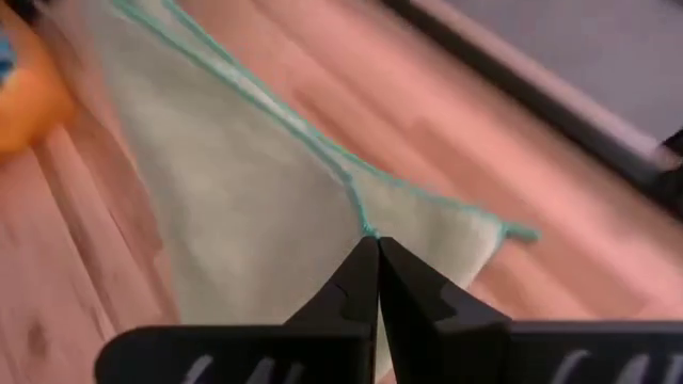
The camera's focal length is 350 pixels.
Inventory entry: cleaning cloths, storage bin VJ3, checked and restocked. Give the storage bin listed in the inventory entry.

The storage bin listed is VJ3.

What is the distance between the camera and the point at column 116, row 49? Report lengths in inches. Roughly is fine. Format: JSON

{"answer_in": 17}

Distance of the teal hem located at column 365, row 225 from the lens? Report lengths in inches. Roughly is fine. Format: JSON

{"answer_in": 12}

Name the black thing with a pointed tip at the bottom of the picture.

A gripper

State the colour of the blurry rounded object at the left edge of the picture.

Orange, with some blue

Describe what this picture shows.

A black gripper reaches toward a pale cloth with teal edging lying on a reddish wood-look surface, with a blurry orange object at the left edge.

